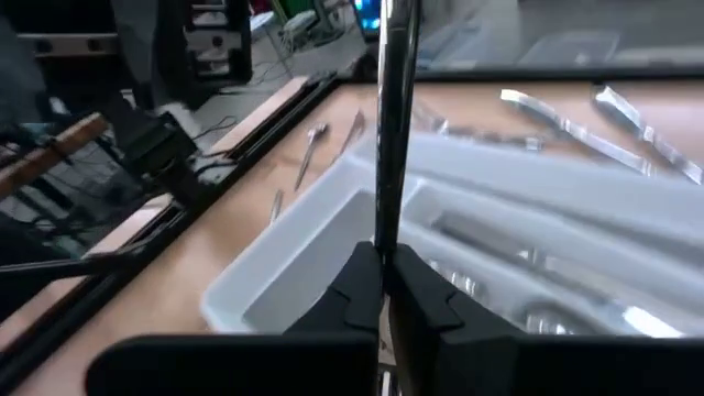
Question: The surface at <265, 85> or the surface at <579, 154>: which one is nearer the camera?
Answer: The surface at <579, 154>

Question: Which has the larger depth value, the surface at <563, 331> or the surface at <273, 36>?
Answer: The surface at <273, 36>

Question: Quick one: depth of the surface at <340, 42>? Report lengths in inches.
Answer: Approx. 149.2 inches

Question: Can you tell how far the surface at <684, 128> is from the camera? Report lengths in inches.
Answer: Approx. 13.8 inches

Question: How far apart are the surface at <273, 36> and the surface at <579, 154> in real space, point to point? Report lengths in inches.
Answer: Approx. 184.8 inches

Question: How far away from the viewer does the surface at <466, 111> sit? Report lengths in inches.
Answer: Approx. 20.2 inches

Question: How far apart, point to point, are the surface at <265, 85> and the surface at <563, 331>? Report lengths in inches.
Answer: Approx. 147.2 inches

